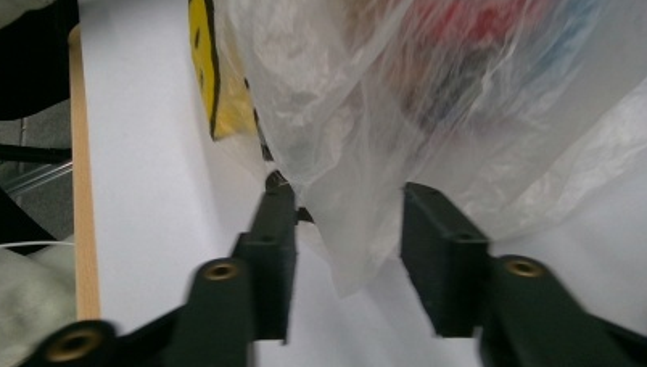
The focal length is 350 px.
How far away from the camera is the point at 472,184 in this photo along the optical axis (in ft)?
0.543

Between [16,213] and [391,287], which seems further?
[16,213]

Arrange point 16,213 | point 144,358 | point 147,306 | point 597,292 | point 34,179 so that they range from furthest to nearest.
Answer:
point 34,179
point 16,213
point 147,306
point 597,292
point 144,358

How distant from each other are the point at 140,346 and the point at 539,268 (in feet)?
0.254

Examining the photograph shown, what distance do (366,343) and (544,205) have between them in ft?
0.320

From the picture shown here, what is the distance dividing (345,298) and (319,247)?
2.7 centimetres

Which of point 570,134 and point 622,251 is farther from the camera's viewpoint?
point 570,134

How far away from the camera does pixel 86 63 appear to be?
28.1cm

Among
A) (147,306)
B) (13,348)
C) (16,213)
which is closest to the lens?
(147,306)

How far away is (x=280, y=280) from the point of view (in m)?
0.073

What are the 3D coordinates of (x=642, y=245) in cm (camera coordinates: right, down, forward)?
(13.1, 2.5, 14.4)

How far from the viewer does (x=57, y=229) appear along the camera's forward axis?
1066mm

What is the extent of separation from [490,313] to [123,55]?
312mm

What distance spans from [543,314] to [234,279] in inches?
2.12

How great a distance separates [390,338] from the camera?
0.139 metres

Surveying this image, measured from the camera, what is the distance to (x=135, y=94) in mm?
250

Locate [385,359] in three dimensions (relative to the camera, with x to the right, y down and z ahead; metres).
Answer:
(0.024, 0.069, 0.136)

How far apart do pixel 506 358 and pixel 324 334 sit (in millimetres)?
94

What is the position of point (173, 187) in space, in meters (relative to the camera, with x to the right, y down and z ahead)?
(-0.086, 0.002, 0.200)

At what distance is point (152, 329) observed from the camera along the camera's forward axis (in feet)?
0.210

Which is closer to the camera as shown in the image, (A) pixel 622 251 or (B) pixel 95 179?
(A) pixel 622 251

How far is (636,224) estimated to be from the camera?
0.486 feet

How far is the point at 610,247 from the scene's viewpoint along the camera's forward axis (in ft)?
0.477
